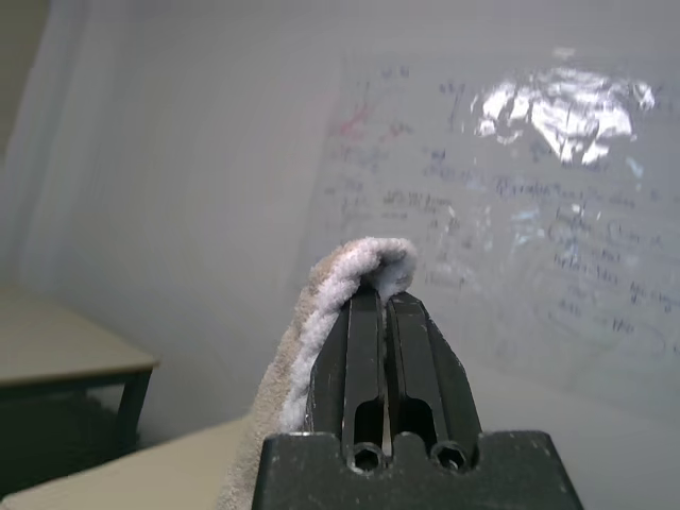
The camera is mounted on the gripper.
Range to the spot at column 460, row 55? Answer in cm. No need to be exact. Number only.
124
In this image, which is closer: the spot at column 519, row 155 or the spot at column 44, row 129?
spot at column 519, row 155
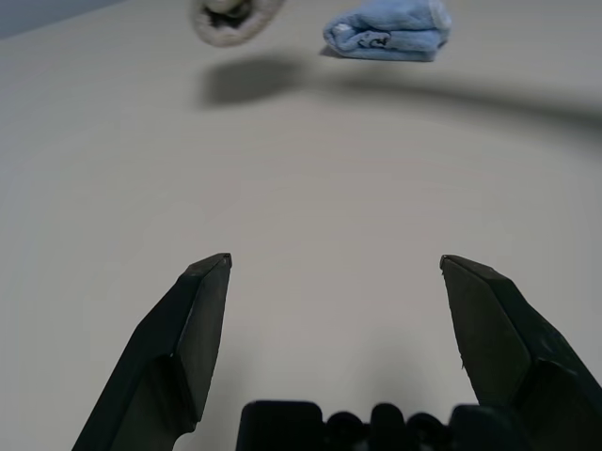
Range to the spot at column 277, row 418? Answer in cm. No need to be exact. Number only.
6
In this image, which is closer: the spot at column 372, row 137 or the spot at column 302, row 317?
spot at column 302, row 317
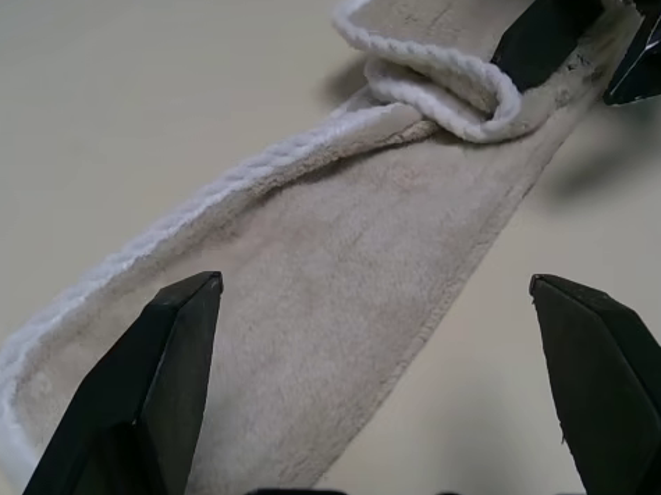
Range to the spot at column 304, row 295? Answer in cm. No need to be exact. Number only.
22
In this image, which is closer: the spot at column 180, row 374 or the spot at column 326, row 312?
spot at column 180, row 374
